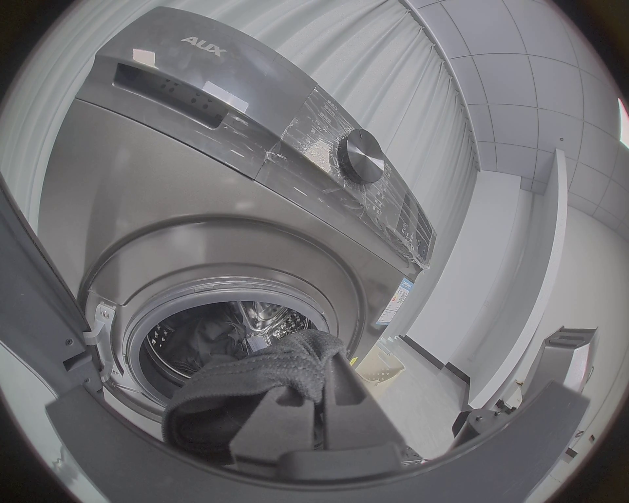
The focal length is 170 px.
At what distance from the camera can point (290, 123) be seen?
124 millimetres

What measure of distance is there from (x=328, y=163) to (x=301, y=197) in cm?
4.2

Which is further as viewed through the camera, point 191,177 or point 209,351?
point 209,351

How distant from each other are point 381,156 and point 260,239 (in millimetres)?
165

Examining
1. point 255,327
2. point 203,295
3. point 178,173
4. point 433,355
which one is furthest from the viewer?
point 433,355

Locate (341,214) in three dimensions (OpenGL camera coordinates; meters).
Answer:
(0.030, 0.040, -0.187)

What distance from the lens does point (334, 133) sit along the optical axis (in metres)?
0.15

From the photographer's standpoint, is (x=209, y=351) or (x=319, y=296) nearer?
(x=319, y=296)

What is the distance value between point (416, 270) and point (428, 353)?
225.0cm

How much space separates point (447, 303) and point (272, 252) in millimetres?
2467

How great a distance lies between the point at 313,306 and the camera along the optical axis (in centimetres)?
22.4

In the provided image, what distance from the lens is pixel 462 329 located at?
5.056 ft

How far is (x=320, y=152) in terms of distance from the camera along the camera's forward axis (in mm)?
145

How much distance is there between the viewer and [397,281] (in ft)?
0.99

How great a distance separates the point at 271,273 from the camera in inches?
7.35

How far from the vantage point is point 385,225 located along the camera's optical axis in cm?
21.7

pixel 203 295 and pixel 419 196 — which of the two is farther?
pixel 419 196

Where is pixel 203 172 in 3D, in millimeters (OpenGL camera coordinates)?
(-89, 62, -113)

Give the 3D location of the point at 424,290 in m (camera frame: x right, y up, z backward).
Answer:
(1.336, -0.481, -1.813)

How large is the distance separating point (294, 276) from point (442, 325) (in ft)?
7.94

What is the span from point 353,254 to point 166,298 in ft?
0.73

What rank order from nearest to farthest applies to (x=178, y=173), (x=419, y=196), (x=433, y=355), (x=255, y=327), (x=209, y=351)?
1. (x=178, y=173)
2. (x=209, y=351)
3. (x=255, y=327)
4. (x=419, y=196)
5. (x=433, y=355)

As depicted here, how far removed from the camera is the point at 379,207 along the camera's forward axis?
0.670 ft
